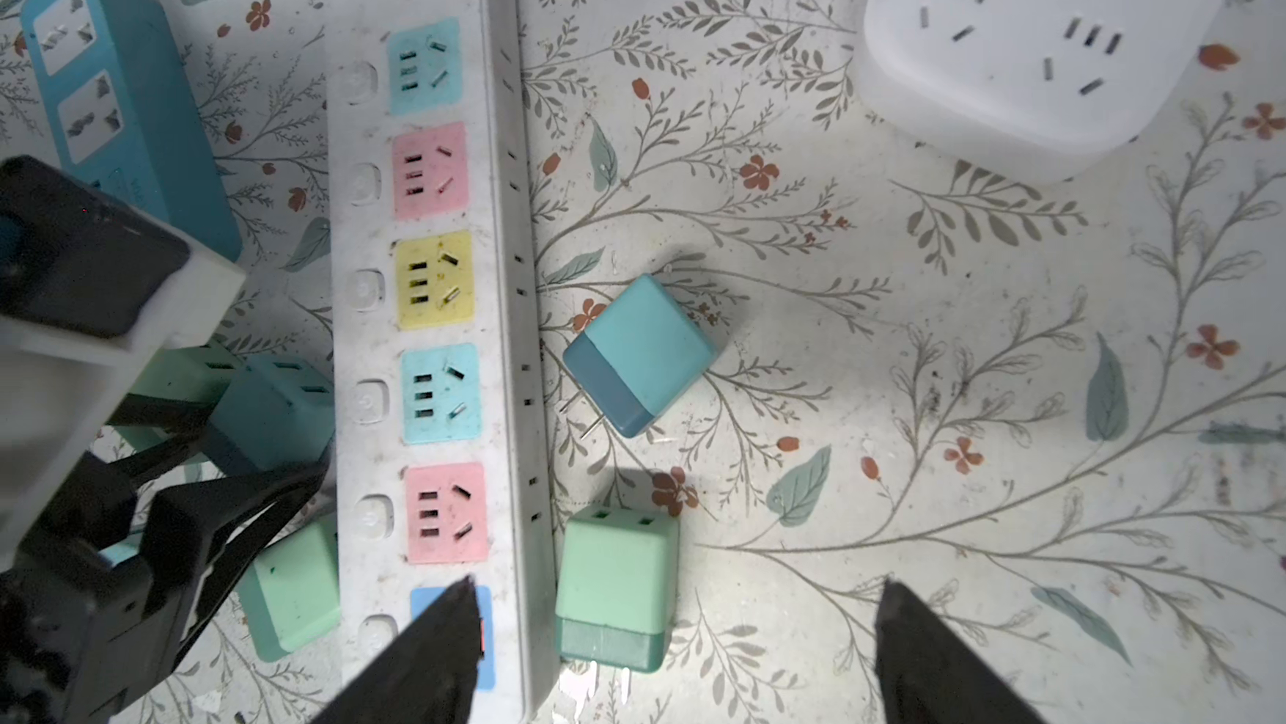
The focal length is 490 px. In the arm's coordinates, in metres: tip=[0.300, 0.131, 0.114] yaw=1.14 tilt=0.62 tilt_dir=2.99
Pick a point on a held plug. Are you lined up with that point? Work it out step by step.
Held plug: pixel (266, 409)
Going straight down, the gripper lands at: (724, 497)
Error right in the image ≈ -0.193 m
Error up in the image ≈ 0.034 m
Image right, in the arm's axes = (cos(yaw), sin(yaw)) = (cos(1.14), sin(1.14)) = (0.418, 0.909)
Image up, in the arm's axes = (-sin(yaw), cos(yaw)) = (-0.909, 0.418)
Move = error right × image right + error up × image up = -0.193 × (0.418, 0.909) + 0.034 × (-0.909, 0.418) = (-0.112, -0.161) m
Target = tip + move = (0.300, 0.131) + (-0.112, -0.161) = (0.188, -0.030) m
Length of the move = √((-0.112)² + (-0.161)²) = 0.196 m
Lined up (within 0.02 m)? 0.196 ≥ 0.02, so no
